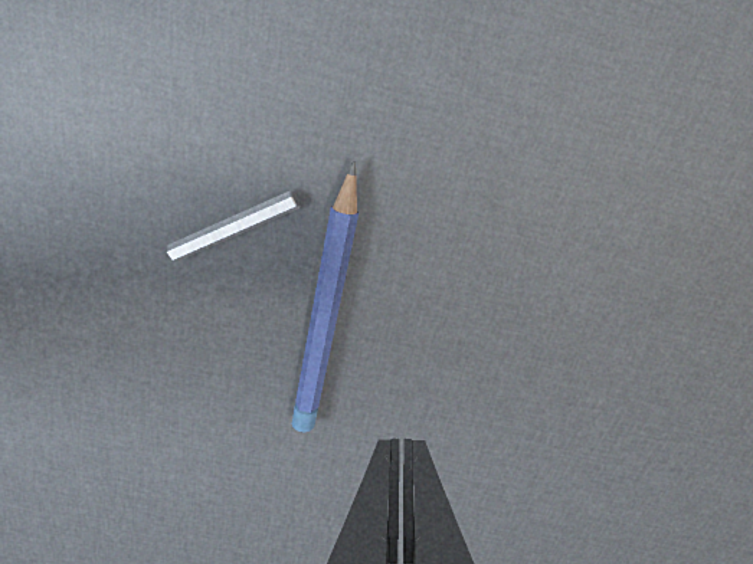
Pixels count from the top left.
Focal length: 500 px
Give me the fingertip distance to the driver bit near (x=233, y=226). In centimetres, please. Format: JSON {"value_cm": 10.5}
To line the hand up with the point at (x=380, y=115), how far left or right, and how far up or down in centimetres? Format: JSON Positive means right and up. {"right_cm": -0.7, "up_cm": 6.4}
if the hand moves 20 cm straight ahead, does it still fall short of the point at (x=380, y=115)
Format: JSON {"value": false}
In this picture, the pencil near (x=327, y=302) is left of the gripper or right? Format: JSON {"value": "left"}
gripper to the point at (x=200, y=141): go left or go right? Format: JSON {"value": "left"}
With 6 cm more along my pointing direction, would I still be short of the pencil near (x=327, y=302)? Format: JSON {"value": true}
